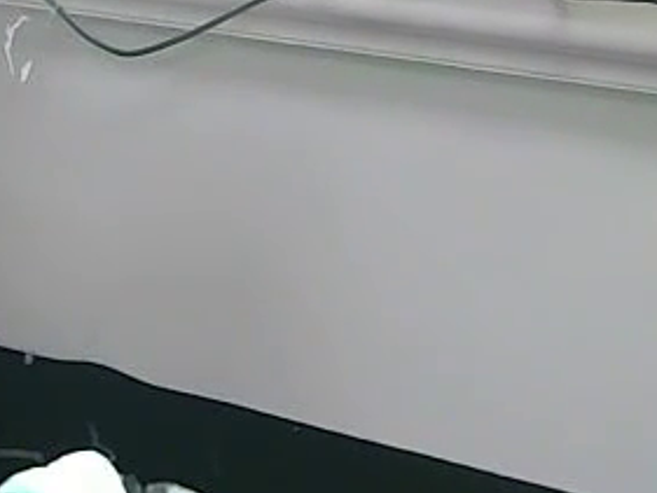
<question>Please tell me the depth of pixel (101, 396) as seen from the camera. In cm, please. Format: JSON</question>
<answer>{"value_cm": 65.5}</answer>
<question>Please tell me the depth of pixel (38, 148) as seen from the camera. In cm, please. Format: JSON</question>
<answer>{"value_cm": 54.8}</answer>
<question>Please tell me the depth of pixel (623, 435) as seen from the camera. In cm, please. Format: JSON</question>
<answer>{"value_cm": 53.1}</answer>
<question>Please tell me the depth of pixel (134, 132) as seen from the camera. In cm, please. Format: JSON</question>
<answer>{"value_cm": 52.0}</answer>
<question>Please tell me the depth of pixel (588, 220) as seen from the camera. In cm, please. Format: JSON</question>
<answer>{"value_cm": 46.2}</answer>
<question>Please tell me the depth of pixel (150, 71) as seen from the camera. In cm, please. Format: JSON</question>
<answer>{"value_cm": 49.2}</answer>
